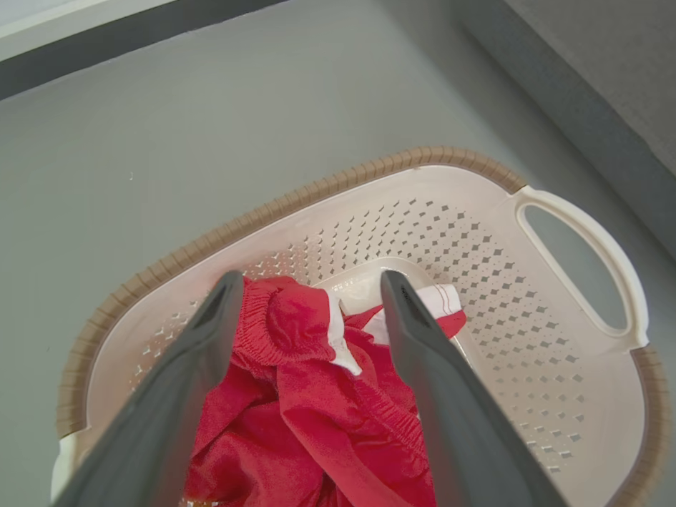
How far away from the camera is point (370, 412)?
19.7cm

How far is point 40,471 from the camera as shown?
0.250 meters

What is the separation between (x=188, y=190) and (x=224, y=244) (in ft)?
0.592

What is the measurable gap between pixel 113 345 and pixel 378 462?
16.1 centimetres

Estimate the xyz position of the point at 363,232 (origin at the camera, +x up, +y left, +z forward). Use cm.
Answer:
(1.7, -2.1, 29.0)

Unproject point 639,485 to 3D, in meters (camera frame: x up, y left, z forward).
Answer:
(-0.115, -0.151, 0.167)

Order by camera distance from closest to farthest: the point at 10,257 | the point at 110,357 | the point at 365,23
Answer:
1. the point at 110,357
2. the point at 10,257
3. the point at 365,23

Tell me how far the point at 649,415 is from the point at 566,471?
5.5 cm

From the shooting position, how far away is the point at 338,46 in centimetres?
44.1

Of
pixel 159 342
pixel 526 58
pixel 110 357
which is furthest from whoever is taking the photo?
pixel 526 58

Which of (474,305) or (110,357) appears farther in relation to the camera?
(474,305)

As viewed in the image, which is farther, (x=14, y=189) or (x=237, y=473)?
(x=14, y=189)

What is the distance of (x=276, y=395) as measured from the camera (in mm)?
202

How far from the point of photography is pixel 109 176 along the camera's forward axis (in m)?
0.341

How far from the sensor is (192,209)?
0.345 m

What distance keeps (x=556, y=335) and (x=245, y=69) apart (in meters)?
0.412

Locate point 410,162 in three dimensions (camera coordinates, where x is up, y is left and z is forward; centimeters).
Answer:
(6.1, -4.9, 24.0)

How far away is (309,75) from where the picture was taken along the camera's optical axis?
1.380 feet

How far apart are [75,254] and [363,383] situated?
0.301m

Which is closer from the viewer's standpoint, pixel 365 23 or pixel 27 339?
pixel 27 339

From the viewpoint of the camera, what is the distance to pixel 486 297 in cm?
29.0

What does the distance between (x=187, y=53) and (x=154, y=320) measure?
0.350 m

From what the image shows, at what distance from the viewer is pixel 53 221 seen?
0.317 metres
